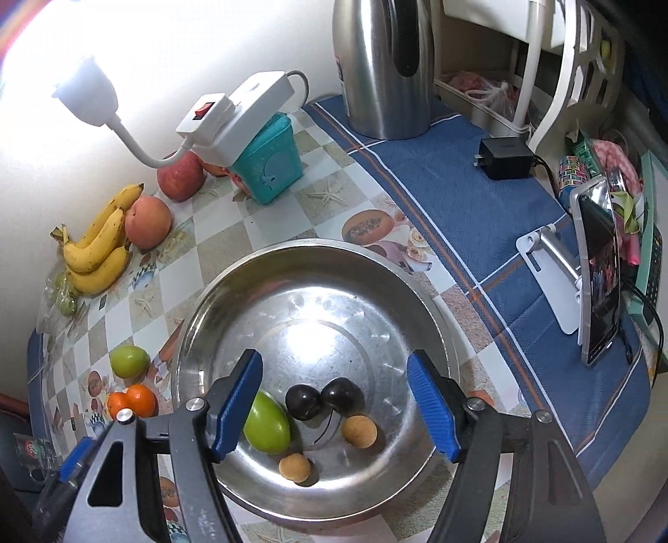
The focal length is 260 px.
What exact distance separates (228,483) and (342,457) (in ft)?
0.32

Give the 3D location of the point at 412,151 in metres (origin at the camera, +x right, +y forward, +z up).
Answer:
(0.101, 0.282, 0.172)

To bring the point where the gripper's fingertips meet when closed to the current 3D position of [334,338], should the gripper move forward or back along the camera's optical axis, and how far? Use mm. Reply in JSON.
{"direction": "forward", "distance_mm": 83}

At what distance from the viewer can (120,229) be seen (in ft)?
0.89

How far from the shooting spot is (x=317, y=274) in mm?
226

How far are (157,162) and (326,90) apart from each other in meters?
0.36

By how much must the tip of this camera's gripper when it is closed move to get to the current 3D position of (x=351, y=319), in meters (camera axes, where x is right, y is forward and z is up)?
(0.014, 0.086, 0.009)

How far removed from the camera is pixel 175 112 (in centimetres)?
27.4

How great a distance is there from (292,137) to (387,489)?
1.090ft

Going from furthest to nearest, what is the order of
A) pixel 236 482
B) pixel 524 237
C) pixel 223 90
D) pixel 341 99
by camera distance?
pixel 341 99 > pixel 223 90 > pixel 524 237 > pixel 236 482

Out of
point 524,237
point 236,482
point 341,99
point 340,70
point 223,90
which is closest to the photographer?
point 236,482

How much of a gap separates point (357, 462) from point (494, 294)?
0.612 ft

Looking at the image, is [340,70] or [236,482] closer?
[236,482]

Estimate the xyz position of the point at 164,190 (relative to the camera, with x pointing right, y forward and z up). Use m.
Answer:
(-0.243, 0.291, 0.140)

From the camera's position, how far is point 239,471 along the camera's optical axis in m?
0.17

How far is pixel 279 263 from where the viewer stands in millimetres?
223

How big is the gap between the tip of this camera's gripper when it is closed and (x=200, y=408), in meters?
0.07

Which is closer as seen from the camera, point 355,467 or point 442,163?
point 355,467

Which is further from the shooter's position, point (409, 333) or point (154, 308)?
point (154, 308)

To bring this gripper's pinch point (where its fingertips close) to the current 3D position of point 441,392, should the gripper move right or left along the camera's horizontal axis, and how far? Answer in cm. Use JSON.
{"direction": "right", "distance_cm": 3.8}

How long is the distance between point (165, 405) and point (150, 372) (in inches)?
1.76

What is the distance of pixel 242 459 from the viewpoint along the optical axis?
0.18 metres

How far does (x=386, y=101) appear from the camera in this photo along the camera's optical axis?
0.832ft

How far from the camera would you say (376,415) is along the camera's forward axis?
0.597ft

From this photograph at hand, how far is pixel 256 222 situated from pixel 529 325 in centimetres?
30.4

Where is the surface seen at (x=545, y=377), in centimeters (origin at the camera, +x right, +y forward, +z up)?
(19.1, 16.1, -8.1)

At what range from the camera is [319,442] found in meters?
0.18
